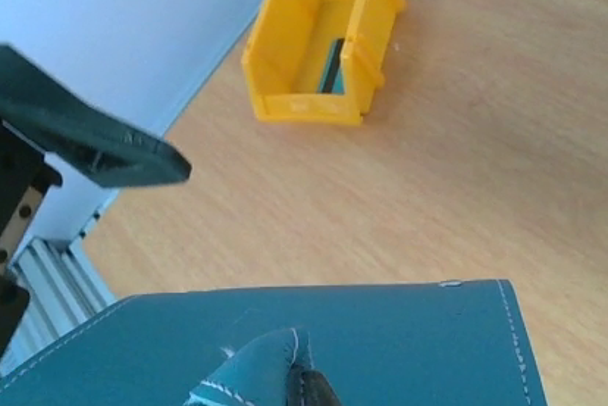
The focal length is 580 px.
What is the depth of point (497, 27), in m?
0.52
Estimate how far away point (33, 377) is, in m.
0.12
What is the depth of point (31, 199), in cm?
23.1
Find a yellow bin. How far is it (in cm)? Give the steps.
Location: (319, 40)
Opposite edges: (261, 7), (388, 43)
Size in pixels = √((388 - 261)² + (43 - 7)²) = 132 px
Real size ≈ 13.2 cm
Distance from the camera = focal length · real size / size in pixels = 580 · 13.2 / 132 = 58.0 cm
